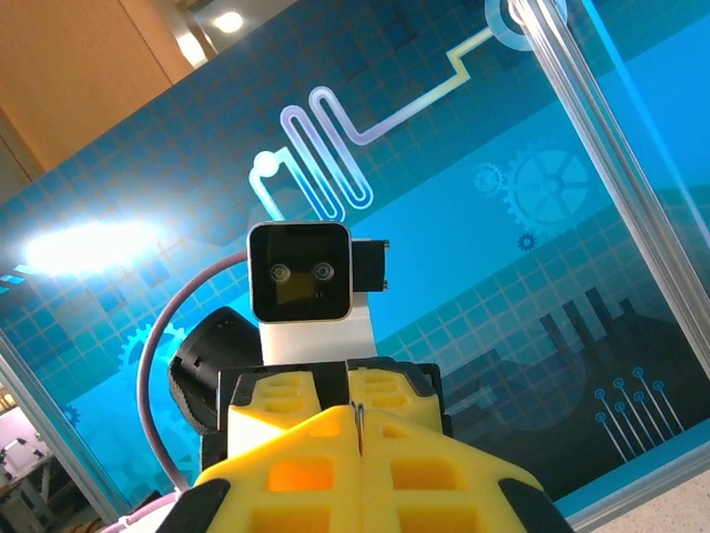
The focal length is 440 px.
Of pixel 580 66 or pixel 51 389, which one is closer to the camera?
pixel 580 66

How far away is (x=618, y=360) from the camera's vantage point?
0.734 metres

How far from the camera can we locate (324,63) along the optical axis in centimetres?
67.5

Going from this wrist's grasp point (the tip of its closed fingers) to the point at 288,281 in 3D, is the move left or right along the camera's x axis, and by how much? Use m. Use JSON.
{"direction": "left", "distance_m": 0.029}

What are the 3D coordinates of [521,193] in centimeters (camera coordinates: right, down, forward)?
(26.8, -12.5, 70.1)

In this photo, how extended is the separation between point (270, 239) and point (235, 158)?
0.570 m

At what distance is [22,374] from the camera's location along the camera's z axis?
73.6 centimetres

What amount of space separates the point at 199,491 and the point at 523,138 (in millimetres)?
733

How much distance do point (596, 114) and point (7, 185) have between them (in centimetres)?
189.3

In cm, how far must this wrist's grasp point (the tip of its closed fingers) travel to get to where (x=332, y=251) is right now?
9.9

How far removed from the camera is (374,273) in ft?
0.634

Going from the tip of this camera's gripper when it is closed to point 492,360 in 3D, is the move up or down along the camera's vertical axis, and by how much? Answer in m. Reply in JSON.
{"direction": "down", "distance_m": 0.118}

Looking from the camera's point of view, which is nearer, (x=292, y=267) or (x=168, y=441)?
(x=292, y=267)

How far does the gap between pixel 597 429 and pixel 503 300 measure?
0.943 feet

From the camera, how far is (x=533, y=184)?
699 millimetres

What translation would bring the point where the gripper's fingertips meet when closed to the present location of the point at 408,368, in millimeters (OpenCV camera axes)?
(18, 2, 69)

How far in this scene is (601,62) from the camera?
2.016ft

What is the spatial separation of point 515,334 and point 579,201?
242 mm

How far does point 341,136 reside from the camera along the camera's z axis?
27.23 inches

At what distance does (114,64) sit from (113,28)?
0.122 m

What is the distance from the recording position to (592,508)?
28.35 inches

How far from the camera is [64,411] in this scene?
29.79 inches

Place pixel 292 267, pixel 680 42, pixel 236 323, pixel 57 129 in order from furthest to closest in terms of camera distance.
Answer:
pixel 57 129 → pixel 680 42 → pixel 236 323 → pixel 292 267

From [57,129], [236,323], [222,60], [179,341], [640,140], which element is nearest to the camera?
[236,323]

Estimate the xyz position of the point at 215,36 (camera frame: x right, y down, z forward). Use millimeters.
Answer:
(-772, -1287, 2360)

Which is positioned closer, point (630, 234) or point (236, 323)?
point (236, 323)

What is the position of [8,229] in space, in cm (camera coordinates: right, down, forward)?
(-58.1, -6.9, 71.6)
